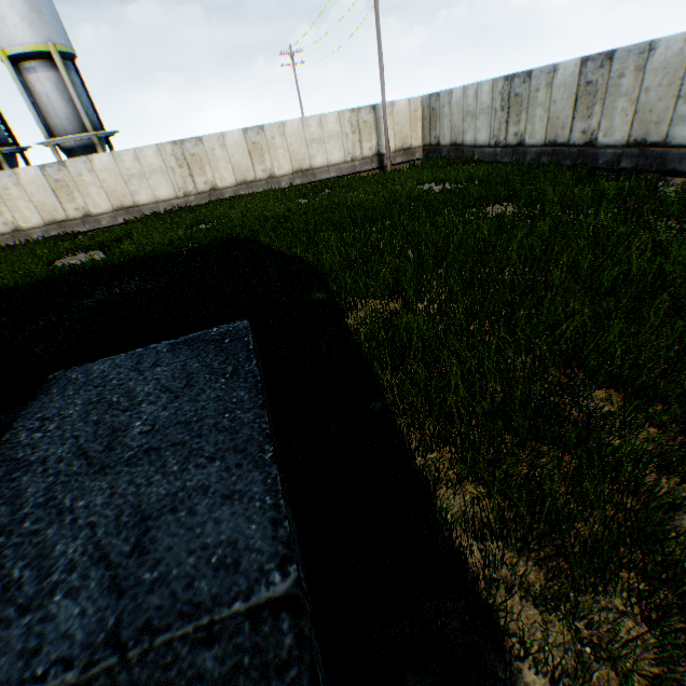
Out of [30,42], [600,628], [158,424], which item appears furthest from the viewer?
[30,42]

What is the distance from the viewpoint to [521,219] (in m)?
9.13

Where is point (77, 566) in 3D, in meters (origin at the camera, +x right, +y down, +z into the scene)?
(-2.03, 1.71, 2.63)

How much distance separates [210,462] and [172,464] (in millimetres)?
402

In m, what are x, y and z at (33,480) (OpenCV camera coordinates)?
(-3.10, 1.38, 3.45)

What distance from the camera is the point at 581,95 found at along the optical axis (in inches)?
519

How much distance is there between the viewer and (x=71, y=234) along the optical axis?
762 inches

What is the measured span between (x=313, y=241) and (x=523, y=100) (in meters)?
13.1

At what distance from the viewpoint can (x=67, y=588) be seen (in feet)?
8.22

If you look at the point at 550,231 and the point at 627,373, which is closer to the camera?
the point at 627,373

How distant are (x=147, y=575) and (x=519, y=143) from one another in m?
20.5

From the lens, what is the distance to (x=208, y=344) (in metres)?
5.26

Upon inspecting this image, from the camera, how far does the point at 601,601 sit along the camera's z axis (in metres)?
2.51

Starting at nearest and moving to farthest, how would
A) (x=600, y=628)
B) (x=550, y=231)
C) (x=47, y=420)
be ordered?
(x=600, y=628) < (x=47, y=420) < (x=550, y=231)

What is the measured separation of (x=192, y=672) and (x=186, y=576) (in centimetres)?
57

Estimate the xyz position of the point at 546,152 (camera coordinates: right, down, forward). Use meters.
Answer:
(8.98, -8.42, 15.26)

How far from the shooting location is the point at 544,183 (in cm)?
1160

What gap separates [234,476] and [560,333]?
4.60 m

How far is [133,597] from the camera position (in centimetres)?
238

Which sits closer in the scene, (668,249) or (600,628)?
(600,628)

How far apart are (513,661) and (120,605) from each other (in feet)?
8.81

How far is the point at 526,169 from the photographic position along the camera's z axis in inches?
571

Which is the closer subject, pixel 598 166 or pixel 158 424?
pixel 158 424
